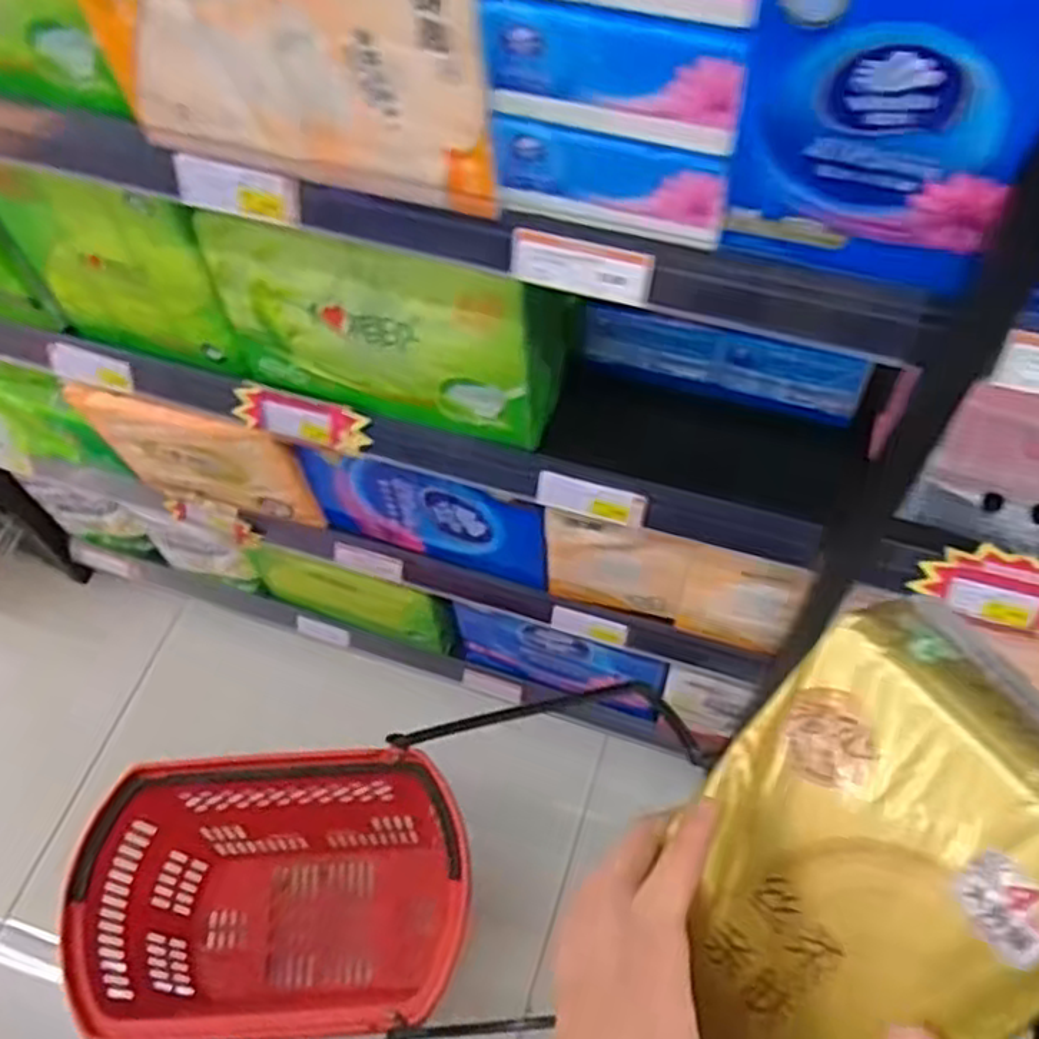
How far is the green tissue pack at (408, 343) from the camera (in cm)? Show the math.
Edges: (193, 229), (577, 322)
True size: about 37.0 cm
Size in the image = sqrt((577 - 193)^2 + (322 - 229)^2) = 395 px
Focal length: about 940 px
Depth = focal length * true size / size in the image = 940 * 37.0 / 395 = 88.1 cm
